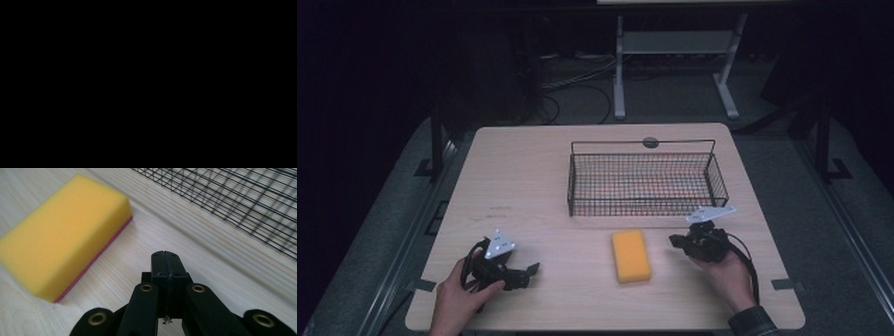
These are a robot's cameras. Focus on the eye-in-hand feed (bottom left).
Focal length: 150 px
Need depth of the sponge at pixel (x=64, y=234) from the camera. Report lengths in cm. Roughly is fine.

Depth: 13 centimetres.

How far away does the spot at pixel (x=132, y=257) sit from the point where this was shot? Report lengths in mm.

Around 144 millimetres.

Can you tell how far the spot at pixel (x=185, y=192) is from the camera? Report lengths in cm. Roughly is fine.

I'd say 16 centimetres.

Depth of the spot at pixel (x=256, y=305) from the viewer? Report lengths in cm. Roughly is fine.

I'd say 12 centimetres.

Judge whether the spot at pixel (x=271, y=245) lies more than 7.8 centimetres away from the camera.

Yes

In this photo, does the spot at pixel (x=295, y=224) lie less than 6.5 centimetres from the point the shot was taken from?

No

